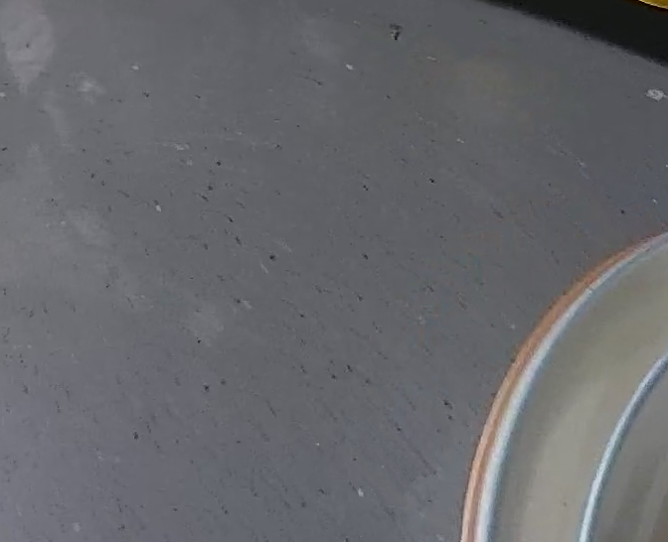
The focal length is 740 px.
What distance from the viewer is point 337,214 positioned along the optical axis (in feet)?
0.751

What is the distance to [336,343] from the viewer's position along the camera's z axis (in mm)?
210

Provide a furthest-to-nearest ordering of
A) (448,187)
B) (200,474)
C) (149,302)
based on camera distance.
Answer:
(448,187) → (149,302) → (200,474)

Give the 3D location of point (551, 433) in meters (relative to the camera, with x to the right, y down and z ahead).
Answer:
(0.045, 0.034, 0.147)

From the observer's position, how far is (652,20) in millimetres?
254

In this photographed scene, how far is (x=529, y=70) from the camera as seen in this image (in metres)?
0.264

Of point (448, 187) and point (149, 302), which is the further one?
point (448, 187)

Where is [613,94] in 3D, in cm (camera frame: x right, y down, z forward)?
(10.4, -7.0, 26.3)

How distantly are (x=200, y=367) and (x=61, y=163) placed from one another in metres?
0.088

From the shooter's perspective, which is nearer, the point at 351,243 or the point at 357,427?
the point at 357,427

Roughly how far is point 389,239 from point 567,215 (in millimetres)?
61

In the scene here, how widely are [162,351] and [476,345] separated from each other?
91 mm

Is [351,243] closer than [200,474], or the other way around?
[200,474]

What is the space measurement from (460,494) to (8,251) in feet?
0.510

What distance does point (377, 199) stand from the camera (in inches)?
9.15

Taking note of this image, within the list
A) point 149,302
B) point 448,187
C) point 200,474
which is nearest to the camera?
point 200,474

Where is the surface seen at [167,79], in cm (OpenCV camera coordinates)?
(-5.9, -6.8, 25.0)

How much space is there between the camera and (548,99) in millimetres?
258

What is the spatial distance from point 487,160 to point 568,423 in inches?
4.63

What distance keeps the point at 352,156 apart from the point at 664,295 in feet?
0.375

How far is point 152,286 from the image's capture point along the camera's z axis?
21.5 cm

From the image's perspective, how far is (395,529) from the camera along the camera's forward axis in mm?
187

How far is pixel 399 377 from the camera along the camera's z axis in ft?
0.676
